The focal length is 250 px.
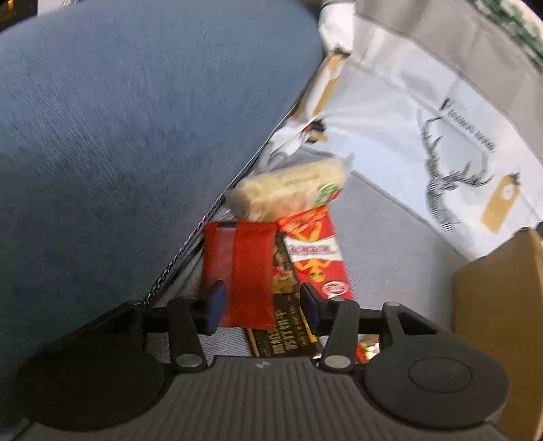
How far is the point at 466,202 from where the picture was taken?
0.354 m

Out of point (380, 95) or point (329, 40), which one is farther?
point (380, 95)

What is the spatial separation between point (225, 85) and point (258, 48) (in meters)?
0.058

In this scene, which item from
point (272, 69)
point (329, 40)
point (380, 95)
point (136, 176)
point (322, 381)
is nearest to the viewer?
point (322, 381)

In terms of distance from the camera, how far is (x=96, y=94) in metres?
0.063

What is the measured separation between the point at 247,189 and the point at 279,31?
148 mm

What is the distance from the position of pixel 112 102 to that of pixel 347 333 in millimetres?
111

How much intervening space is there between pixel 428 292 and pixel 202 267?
0.252 meters

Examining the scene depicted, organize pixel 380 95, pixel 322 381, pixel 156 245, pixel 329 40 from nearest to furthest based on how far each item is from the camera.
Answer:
1. pixel 322 381
2. pixel 156 245
3. pixel 329 40
4. pixel 380 95

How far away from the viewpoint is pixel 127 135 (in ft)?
0.244

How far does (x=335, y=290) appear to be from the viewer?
0.672ft

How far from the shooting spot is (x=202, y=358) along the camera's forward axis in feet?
0.201

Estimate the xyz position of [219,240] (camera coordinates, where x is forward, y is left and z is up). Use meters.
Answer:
(0.188, 0.034, -0.010)

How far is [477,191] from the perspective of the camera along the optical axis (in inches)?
13.37

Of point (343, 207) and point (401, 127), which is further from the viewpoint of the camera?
point (401, 127)

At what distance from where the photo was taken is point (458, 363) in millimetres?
47

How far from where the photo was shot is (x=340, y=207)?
0.273 m

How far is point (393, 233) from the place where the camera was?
0.904 ft

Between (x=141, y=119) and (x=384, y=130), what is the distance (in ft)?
1.275

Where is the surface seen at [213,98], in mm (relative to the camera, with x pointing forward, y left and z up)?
(113, 25, 65)

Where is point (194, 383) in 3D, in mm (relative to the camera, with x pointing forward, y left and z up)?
(52, 17, -38)

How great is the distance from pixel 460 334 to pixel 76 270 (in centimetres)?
33.8

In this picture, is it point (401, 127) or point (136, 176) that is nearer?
point (136, 176)
